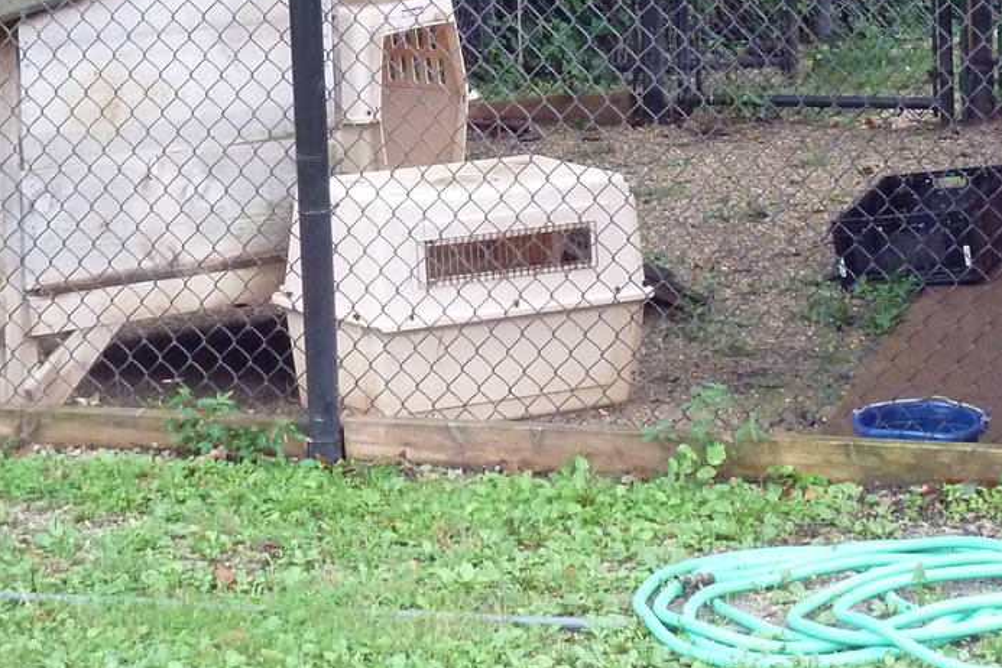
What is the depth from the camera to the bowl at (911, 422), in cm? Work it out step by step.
Edges: (851, 419), (988, 419)
True size across the line of sight: about 31.1 cm
Apparent size = 988 - 851 = 137 px
Focal length: about 3940 px
Distance = focal length * true size / apparent size = 3940 * 31.1 / 137 = 894.4 cm
